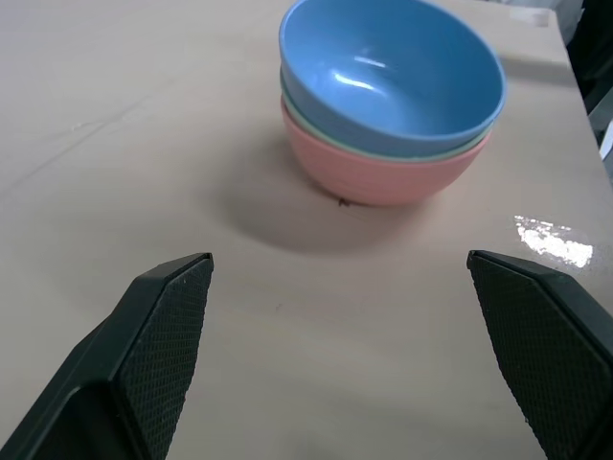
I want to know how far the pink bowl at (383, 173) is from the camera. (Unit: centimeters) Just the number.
19.9
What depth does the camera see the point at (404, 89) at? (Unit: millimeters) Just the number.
277
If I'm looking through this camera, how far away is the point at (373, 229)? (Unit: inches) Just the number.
9.3
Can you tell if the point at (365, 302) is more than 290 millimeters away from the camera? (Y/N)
N
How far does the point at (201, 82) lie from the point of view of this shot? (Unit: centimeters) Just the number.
36.0
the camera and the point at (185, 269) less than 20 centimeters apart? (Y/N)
Y
